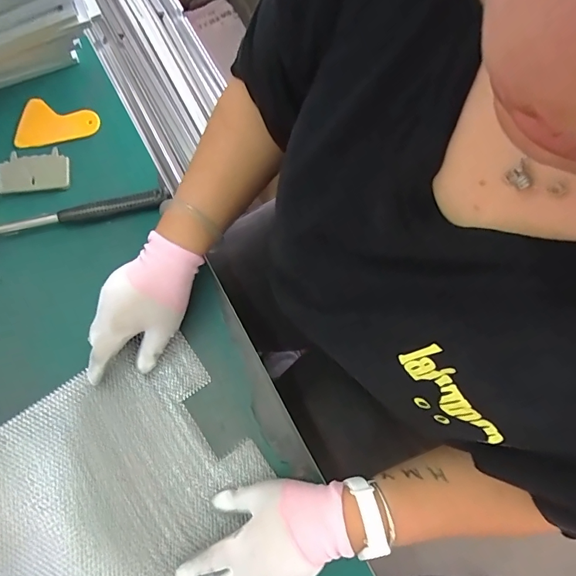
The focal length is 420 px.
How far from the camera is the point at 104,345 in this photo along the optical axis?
403 millimetres

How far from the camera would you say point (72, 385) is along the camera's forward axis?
0.433 m

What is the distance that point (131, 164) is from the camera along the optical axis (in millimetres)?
759

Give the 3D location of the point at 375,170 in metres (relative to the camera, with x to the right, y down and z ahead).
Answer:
(0.053, -0.072, 0.271)

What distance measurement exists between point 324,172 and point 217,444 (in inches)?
11.75

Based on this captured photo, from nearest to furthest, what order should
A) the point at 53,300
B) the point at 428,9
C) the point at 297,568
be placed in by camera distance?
the point at 428,9, the point at 297,568, the point at 53,300

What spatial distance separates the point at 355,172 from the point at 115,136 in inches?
22.40

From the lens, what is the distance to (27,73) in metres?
0.535

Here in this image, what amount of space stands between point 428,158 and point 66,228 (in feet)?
1.366

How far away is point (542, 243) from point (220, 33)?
112.3 centimetres

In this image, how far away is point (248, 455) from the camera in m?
0.432

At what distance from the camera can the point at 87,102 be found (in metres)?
0.626

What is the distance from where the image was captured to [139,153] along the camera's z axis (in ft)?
2.500

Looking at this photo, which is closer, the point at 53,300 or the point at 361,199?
the point at 361,199

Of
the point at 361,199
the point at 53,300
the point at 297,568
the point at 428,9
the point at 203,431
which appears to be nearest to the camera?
the point at 428,9

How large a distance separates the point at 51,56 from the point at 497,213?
0.563 m

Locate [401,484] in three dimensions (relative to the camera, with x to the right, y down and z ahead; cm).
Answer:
(10.3, 18.2, 38.6)

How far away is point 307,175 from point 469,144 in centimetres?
11.4

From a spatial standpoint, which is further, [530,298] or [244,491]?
[244,491]

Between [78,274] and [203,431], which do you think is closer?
[203,431]

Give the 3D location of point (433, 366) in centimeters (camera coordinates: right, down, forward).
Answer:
(9.1, 5.1, 27.1)

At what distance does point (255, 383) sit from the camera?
1.526 ft

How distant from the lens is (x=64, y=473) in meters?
0.409
